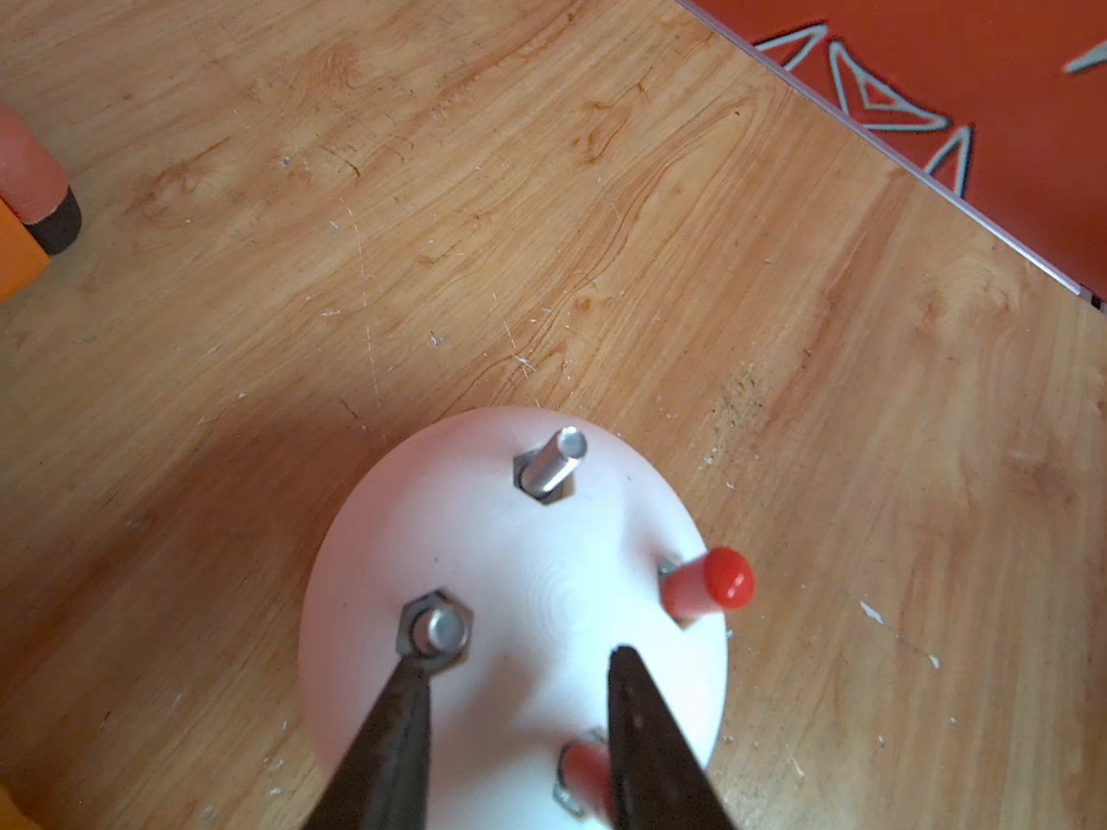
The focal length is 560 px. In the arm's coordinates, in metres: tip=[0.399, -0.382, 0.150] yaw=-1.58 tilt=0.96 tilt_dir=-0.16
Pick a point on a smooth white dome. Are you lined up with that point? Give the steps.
Smooth white dome: at (507, 553)
Going straight down, the gripper lands at: (491, 676)
Gap right in the image ≈ 0.003 m
Gap up in the image ≈ 0.022 m
Image right, in the arm's axes = (cos(yaw), sin(yaw)) = (cos(-1.58), sin(-1.58)) = (-0.009, -1.000)
Image up, in the arm's axes = (-sin(yaw), cos(yaw)) = (1.000, -0.009)
Move = gap right × image right + gap up × image up = 0.003 × (-0.009, -1.000) + 0.022 × (1.000, -0.009) = (0.022, -0.003) m
Target = tip + move = (0.399, -0.382) + (0.022, -0.003) = (0.421, -0.385) m
Length of the move = √(0.022² + (-0.003)²) = 0.022 m
Lined up (within 0.02 m)? 0.022 ≥ 0.02, so no
